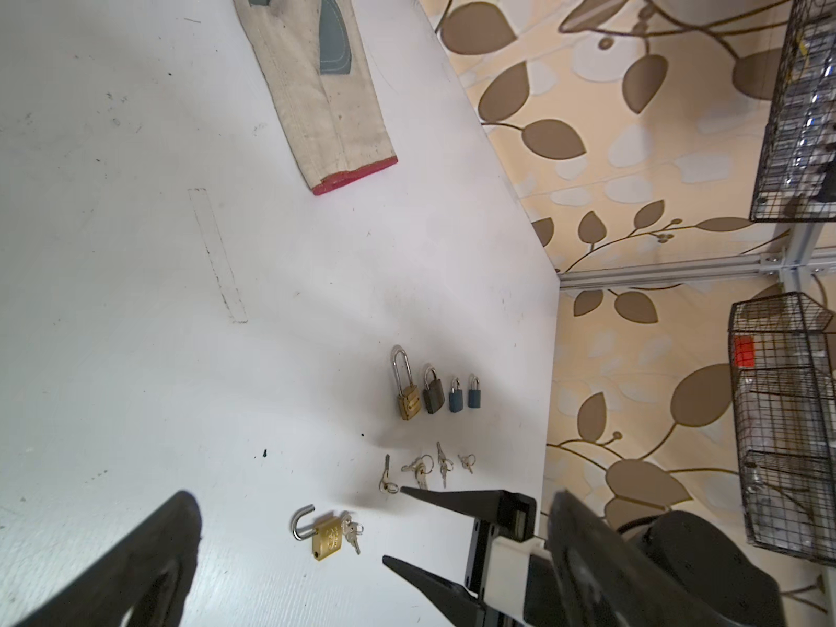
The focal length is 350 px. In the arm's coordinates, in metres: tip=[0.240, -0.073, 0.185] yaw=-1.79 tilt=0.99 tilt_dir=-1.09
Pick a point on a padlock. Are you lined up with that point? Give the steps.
Padlock: at (409, 403)
Where the gripper would land if lowered vertically: (145, 427)
Gap right in the picture ≈ 0.250 m
Gap up in the picture ≈ -0.012 m, after correcting for the viewing angle (in raw pixels, the point is above the landing spot)
Picture right, in the arm's axes = (cos(yaw), sin(yaw)) = (cos(-1.79), sin(-1.79)) = (-0.217, -0.976)
Picture up, in the arm's axes = (-sin(yaw), cos(yaw)) = (0.976, -0.217)
Move = gap right · picture right + gap up · picture up = 0.250 · (-0.217, -0.976) + (-0.012) · (0.976, -0.217) = (-0.066, -0.241) m
Goal = tip + move = (0.240, -0.073) + (-0.066, -0.241) = (0.174, -0.314) m
Length of the move = √((-0.066)² + (-0.241)²) = 0.250 m
Lined up (within 0.02 m)? 0.250 ≥ 0.02, so no
